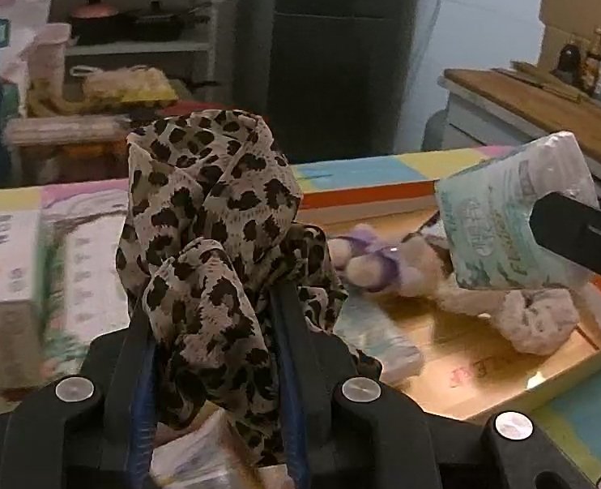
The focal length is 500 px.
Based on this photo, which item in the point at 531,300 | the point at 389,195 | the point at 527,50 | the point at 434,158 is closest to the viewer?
the point at 531,300

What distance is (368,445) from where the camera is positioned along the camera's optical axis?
0.074 metres

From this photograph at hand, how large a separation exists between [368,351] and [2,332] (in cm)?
18.9

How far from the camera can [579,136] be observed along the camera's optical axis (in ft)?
3.125

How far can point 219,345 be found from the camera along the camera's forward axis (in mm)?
93

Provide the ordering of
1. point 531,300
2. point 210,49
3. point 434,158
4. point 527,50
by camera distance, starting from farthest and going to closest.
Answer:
point 210,49, point 527,50, point 434,158, point 531,300

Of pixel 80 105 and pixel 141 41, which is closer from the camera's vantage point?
pixel 80 105

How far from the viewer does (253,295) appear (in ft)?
0.362

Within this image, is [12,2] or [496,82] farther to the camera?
[496,82]

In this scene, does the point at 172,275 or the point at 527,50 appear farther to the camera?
the point at 527,50

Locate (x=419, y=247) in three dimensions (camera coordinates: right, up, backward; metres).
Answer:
(0.080, -0.004, -0.328)

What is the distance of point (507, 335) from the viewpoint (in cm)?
29.7

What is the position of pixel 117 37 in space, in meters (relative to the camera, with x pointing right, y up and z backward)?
(-0.750, 0.845, -1.839)

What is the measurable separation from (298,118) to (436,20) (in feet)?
2.505

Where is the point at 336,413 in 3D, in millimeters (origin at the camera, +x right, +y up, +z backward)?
(7, -28, -81)

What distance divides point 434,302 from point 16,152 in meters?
0.924

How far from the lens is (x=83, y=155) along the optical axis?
0.948 m

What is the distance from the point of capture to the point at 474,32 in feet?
5.934

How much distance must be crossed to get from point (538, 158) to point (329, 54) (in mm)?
1973

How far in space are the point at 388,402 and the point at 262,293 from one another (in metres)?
0.044

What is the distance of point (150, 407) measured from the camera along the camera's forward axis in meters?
0.085

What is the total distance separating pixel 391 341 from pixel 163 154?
0.644 ft

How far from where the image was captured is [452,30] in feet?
6.290
